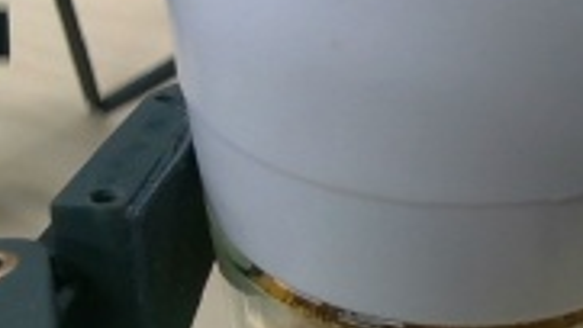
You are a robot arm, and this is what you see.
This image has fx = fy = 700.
1. The spot at (104, 20) is how far from the camera, in cm?
42.8 cm
2. whether the spot at (46, 146) is farther from the viewer than the spot at (82, 239)
Return a boolean.
true
3. What is the depth value of the spot at (66, 210), in cm?
7.5 cm
4. Would the spot at (49, 155) be more than 18 cm from the camera in this shot? Return a boolean.
true
5. Depth-wise, which is further back, the spot at (46, 178) or the spot at (127, 1)?
the spot at (127, 1)
6. how far apart the spot at (49, 155) and the spot at (127, 1)
(Unit: cm)
16.8 cm
